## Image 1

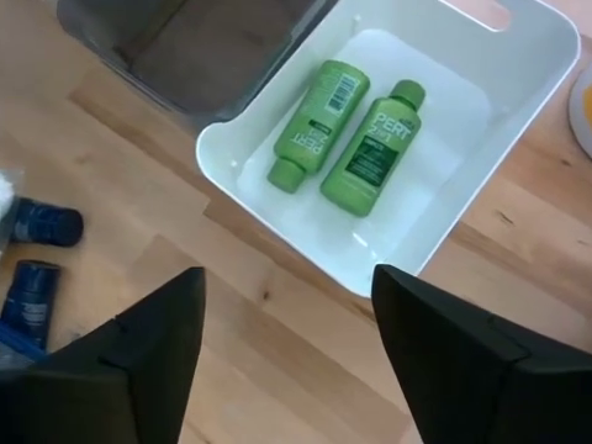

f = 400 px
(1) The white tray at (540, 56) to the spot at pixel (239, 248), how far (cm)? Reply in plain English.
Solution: It's about 22.4 centimeters.
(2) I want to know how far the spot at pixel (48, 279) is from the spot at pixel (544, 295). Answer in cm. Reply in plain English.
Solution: Estimated: 34.1 centimeters.
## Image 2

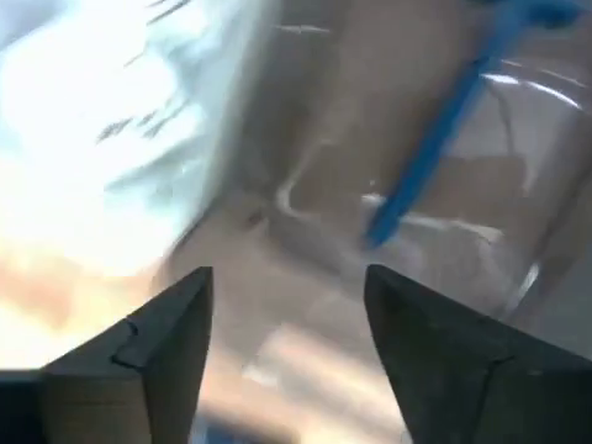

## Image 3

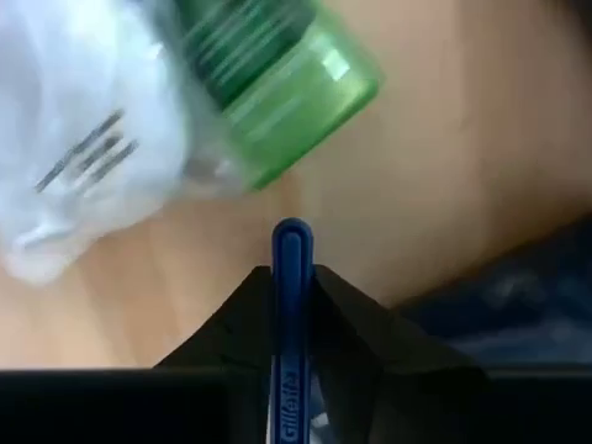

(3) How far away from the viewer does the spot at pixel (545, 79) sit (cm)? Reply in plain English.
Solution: Around 9.8 centimeters.
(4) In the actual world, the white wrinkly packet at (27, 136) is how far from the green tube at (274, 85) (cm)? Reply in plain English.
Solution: Estimated: 4.7 centimeters.
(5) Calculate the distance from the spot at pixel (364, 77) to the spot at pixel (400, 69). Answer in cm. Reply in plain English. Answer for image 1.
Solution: My estimate is 4.6 centimeters.
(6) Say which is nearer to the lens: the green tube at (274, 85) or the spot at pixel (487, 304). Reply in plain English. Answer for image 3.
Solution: That's the green tube at (274, 85).
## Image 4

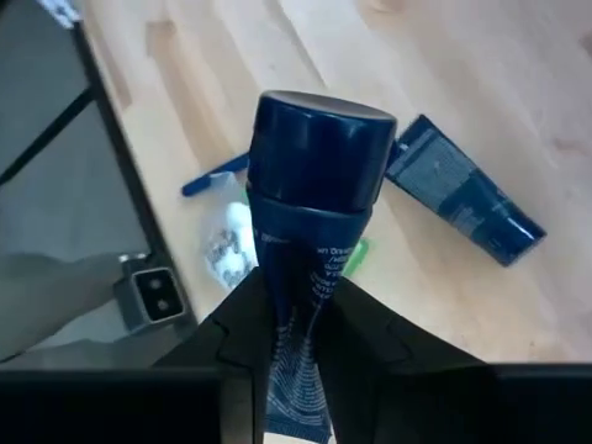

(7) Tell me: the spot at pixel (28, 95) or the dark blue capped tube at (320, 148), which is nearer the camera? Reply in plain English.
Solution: The dark blue capped tube at (320, 148) is nearer.
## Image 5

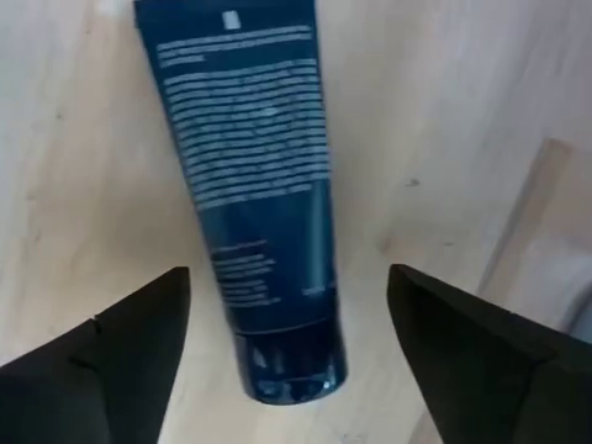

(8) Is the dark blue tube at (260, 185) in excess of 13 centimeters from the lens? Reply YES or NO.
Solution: NO
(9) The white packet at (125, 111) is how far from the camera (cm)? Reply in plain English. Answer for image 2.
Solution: It's 15.9 centimeters away.
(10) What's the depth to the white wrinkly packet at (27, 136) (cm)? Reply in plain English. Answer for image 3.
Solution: About 6.9 centimeters from the camera.
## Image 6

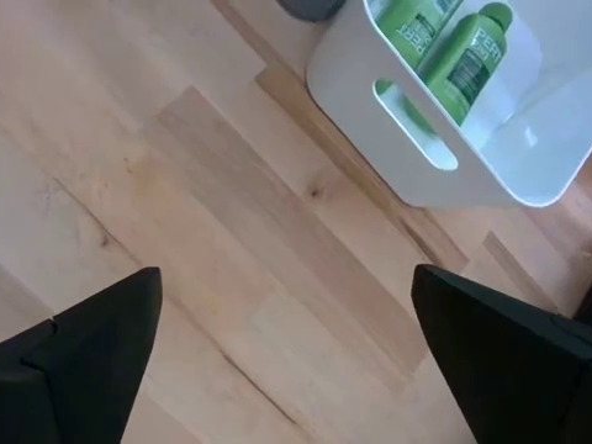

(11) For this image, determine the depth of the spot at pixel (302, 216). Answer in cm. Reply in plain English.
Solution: The spot at pixel (302, 216) sits about 23.8 centimeters away.
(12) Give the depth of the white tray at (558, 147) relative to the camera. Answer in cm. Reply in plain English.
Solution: Roughly 22.1 centimeters from the viewpoint.
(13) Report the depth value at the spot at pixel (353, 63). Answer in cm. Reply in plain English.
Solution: 19.5 centimeters from the camera.
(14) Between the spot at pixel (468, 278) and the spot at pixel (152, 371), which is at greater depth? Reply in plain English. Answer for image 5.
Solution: Probably the spot at pixel (468, 278).
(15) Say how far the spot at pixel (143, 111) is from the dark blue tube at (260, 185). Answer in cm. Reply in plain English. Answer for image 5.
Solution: Estimated: 4.0 centimeters.
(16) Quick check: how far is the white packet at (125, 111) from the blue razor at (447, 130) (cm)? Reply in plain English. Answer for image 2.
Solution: Somewhere around 13.5 centimeters.
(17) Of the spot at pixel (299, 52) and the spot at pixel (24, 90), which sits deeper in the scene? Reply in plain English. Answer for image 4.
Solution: Farther: the spot at pixel (24, 90)
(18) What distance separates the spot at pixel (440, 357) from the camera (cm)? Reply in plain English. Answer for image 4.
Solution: The spot at pixel (440, 357) sits about 6.2 centimeters away.
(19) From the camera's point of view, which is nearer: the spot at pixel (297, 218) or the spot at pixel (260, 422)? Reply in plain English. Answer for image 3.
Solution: Going with the spot at pixel (260, 422).
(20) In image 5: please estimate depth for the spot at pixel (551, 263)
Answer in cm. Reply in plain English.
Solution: The depth is 14.0 centimeters.
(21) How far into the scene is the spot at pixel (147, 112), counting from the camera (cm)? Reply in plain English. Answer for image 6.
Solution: About 20.9 centimeters.
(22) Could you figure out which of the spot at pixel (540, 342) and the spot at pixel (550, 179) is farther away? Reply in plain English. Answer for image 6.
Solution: The spot at pixel (550, 179), by depth.
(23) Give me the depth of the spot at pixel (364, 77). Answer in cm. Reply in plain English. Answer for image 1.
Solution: Its depth is about 28.3 centimeters.
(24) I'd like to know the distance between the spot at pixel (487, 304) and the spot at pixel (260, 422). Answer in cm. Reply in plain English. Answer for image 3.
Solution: ~6.5 centimeters
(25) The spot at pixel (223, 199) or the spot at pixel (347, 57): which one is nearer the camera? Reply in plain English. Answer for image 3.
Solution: The nearer one is the spot at pixel (347, 57).
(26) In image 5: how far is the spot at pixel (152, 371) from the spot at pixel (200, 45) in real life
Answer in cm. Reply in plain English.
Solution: Straight line: 7.2 centimeters.
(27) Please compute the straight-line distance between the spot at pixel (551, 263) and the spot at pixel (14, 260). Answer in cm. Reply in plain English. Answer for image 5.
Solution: Estimated: 16.6 centimeters.
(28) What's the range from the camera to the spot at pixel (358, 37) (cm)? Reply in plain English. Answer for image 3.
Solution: It's about 9.8 centimeters away.
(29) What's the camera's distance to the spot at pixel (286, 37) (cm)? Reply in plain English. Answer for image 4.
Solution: Around 30.7 centimeters.
